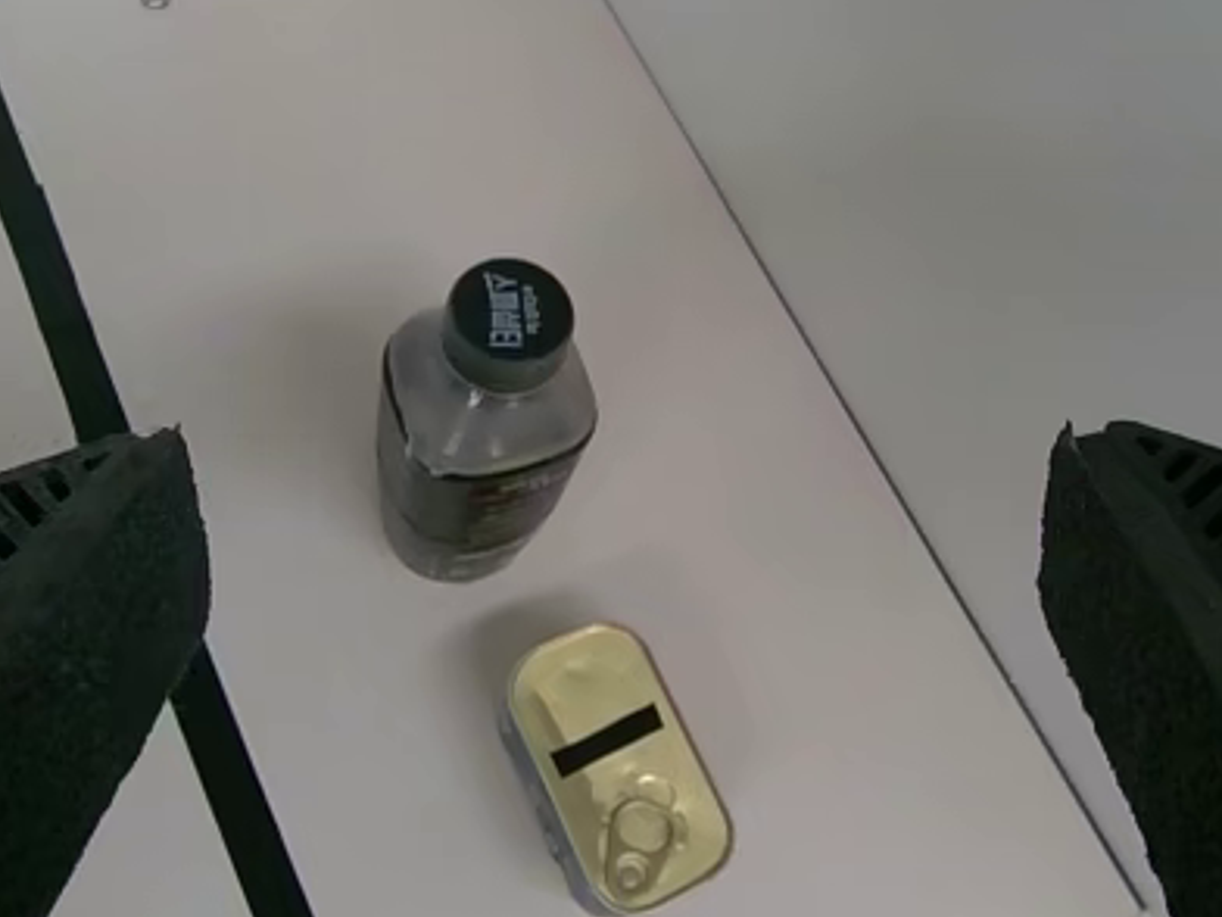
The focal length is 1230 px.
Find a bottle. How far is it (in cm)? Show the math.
Position in the image: (484, 397)
Endpoints: (378, 421), (593, 421)
Size in pixels = 593 - 378 = 215 px
Real size ≈ 7.4 cm
Distance from the camera = focal length × real size / size in pixels = 1230 × 7.4 / 215 = 42.3 cm
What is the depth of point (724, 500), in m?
0.56
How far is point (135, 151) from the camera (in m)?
0.56
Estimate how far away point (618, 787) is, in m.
0.44
